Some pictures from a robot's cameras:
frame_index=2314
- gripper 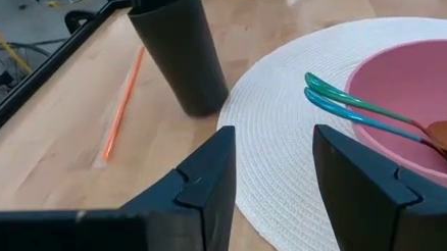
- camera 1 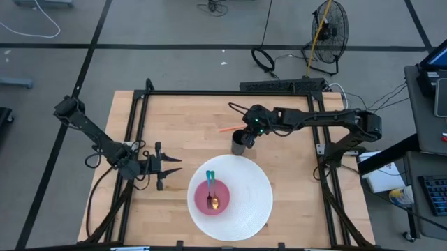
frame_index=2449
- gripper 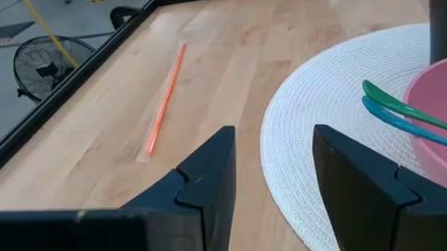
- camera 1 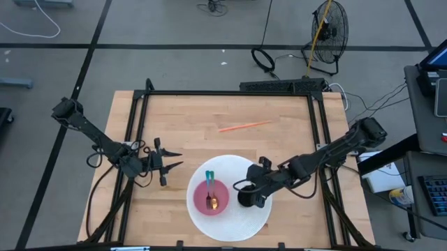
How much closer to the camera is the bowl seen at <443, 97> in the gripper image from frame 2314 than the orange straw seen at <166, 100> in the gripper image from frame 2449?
16 cm
